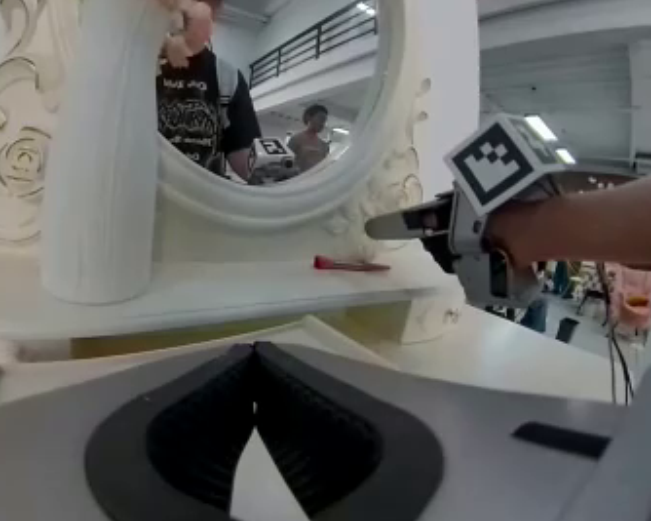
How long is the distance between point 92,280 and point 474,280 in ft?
1.072

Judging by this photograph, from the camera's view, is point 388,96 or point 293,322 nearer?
point 293,322

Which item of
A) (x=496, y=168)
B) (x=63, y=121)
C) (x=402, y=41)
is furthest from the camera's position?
(x=402, y=41)

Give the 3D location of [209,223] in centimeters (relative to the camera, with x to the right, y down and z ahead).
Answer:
(-12.7, -3.9, 30.4)

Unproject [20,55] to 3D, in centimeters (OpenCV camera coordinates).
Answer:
(-26.3, -17.5, 12.9)

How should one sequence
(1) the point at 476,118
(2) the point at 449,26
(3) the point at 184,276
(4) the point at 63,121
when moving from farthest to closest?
(1) the point at 476,118 > (2) the point at 449,26 > (3) the point at 184,276 > (4) the point at 63,121

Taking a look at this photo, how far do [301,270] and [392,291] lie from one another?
11.3cm

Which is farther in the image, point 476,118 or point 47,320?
point 476,118

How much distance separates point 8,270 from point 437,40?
0.747 meters

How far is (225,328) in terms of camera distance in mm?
227

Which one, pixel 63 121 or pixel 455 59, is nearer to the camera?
pixel 63 121

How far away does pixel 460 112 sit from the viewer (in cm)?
61.6

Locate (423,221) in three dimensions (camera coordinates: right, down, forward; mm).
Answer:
(101, -38, 302)

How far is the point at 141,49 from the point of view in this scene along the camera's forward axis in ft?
0.488

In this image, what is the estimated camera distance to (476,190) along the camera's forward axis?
0.244m

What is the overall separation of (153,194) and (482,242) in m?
0.284

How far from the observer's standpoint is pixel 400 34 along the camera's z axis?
0.410m

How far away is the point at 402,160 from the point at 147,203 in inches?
16.11

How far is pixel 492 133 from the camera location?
0.232 meters

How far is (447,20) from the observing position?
51.1 cm

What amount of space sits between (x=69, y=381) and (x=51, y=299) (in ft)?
0.254

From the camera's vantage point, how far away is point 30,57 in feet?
0.444

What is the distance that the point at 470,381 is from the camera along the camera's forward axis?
1.186ft
